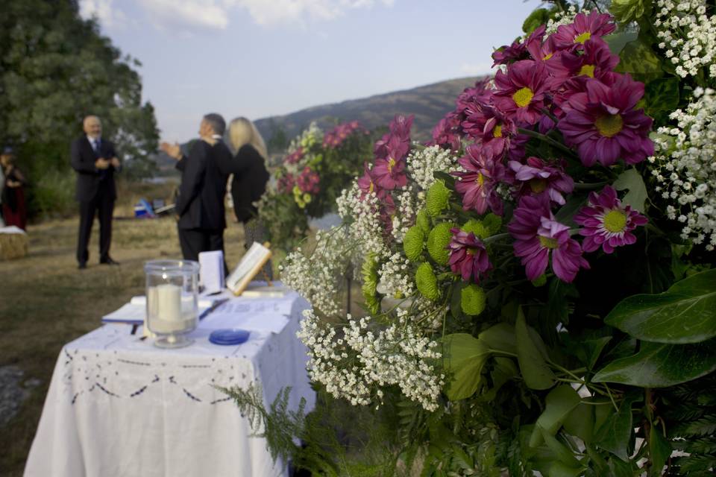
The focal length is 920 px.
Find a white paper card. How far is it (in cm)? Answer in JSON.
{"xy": [211, 270], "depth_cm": 290.0}
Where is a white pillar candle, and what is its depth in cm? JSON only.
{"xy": [165, 308], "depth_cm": 234.1}
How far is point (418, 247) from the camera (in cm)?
139.0
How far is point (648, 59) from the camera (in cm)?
138.0
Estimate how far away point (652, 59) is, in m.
1.380
